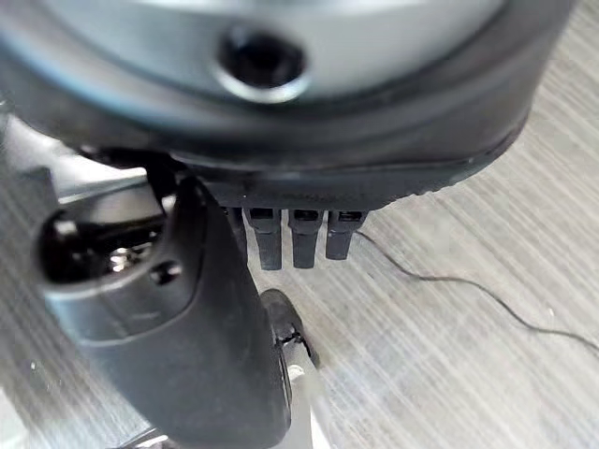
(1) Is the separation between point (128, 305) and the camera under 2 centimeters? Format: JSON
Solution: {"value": false}
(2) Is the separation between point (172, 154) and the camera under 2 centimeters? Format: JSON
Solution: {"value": false}
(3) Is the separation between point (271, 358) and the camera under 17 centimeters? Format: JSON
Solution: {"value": true}
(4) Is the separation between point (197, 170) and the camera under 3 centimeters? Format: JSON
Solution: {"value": false}
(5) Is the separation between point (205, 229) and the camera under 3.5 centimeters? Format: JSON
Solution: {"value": false}
